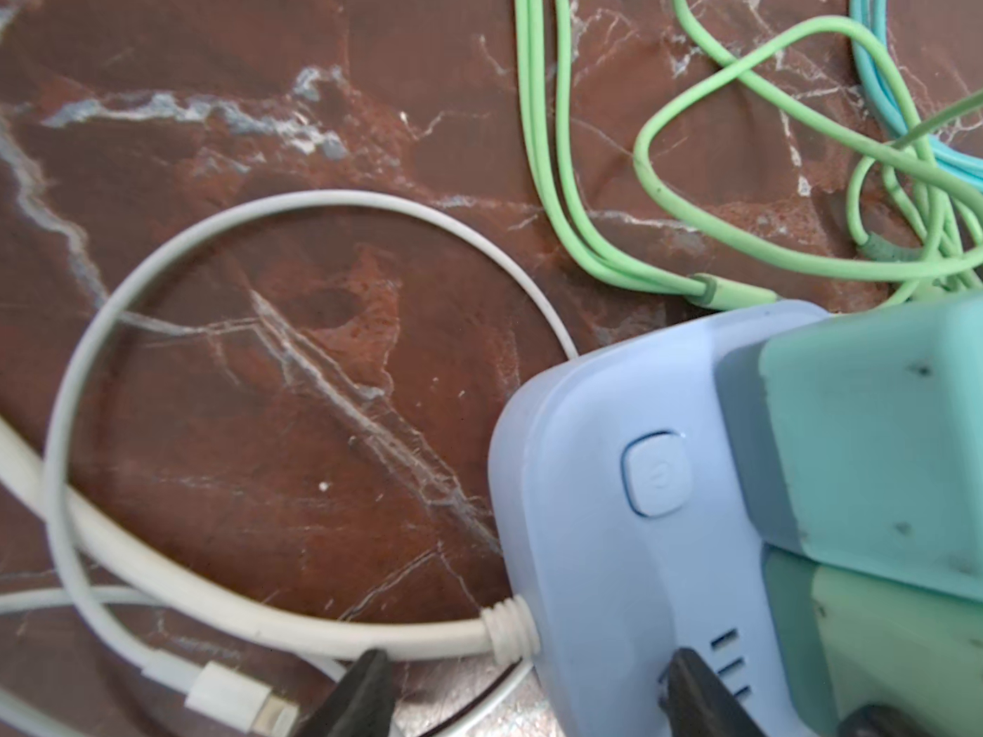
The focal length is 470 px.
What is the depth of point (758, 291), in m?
0.131
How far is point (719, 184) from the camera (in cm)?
14.5
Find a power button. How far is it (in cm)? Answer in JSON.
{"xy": [658, 475], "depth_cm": 9.6}
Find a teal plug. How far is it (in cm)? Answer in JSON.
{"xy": [906, 419], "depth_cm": 6.9}
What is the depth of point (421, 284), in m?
0.116
